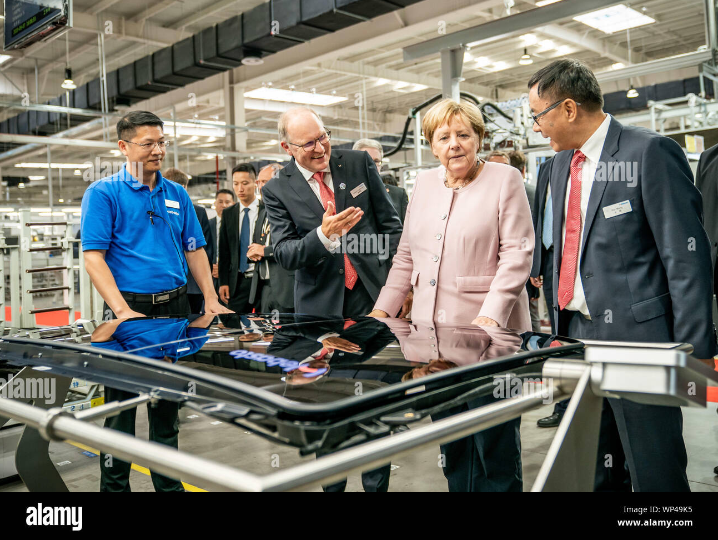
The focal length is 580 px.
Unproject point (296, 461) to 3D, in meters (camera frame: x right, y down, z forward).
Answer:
(-0.32, 0.97, 2.95)

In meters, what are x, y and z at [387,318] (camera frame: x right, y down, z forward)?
(0.08, 0.13, 1.63)

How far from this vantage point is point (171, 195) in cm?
247

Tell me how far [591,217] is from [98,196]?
5.69ft

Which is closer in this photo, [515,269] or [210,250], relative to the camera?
[515,269]

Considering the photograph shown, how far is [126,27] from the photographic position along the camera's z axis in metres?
9.56

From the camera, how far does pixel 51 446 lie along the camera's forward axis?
3.27m

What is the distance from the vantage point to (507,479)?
1.77 m

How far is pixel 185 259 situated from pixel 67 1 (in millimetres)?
2832

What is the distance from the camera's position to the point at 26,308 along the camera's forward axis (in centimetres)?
499

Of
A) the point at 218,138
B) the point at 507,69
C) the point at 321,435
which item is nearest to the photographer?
the point at 321,435

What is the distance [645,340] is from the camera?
1.62 meters

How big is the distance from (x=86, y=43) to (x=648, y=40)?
10.9 m

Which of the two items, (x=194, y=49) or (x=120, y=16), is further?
(x=120, y=16)

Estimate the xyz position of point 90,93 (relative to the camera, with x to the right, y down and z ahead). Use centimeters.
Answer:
(-483, -318, 1046)

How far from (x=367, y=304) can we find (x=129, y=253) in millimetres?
942

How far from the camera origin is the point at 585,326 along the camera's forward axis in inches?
70.0

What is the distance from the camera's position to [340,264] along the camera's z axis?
2197mm

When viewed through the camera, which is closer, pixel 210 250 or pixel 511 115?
pixel 210 250

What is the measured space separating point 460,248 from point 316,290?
0.65 meters

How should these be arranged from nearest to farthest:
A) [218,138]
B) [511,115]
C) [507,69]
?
[511,115] < [507,69] < [218,138]

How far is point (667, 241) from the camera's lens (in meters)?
1.56

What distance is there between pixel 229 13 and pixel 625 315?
9419 millimetres
